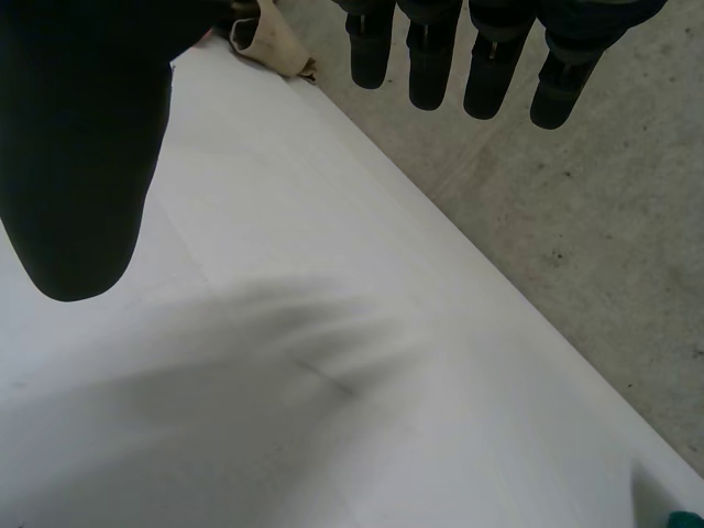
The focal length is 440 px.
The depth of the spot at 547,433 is 13 in.
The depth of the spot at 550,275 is 25 in.
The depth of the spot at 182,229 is 10 in.
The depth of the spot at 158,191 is 10 in.
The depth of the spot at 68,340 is 6 in.
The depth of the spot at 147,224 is 9 in.
